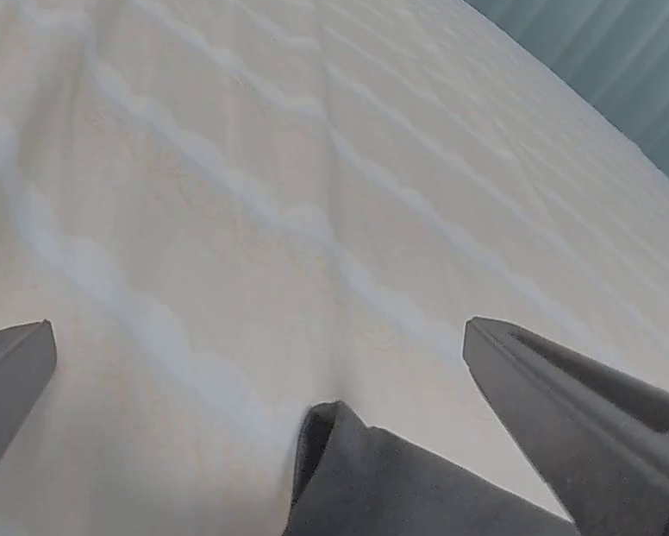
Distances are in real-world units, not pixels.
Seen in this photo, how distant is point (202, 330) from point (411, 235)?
125mm

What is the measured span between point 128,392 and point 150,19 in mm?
191

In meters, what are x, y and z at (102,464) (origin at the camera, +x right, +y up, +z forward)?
(-0.053, -0.051, 0.102)

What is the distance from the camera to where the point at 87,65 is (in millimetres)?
157

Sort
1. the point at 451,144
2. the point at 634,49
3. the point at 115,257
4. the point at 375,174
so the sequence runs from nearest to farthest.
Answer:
the point at 115,257, the point at 375,174, the point at 451,144, the point at 634,49

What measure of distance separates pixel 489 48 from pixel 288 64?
537 millimetres

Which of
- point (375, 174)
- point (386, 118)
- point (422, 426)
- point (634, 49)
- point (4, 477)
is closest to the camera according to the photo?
point (4, 477)

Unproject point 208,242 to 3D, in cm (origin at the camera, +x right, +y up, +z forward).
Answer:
(-4.3, 0.8, 15.3)

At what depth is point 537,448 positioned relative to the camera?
8.3cm

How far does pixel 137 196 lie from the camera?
14.4 centimetres

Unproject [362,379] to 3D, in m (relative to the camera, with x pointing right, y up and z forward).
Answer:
(0.010, -0.039, 0.164)

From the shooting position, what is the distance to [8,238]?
0.11 meters

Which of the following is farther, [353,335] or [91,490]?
[353,335]

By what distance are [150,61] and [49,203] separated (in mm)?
99

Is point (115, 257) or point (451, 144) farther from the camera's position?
point (451, 144)

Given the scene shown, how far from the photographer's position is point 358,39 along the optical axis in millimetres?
353

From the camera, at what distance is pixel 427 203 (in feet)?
0.84

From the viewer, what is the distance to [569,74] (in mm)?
1184

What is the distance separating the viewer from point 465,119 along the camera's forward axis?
0.37 meters

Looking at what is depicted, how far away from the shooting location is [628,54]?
3.606 ft

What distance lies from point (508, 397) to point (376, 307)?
97mm

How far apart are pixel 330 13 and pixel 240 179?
0.866 ft

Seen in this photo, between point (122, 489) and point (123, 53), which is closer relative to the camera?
point (122, 489)
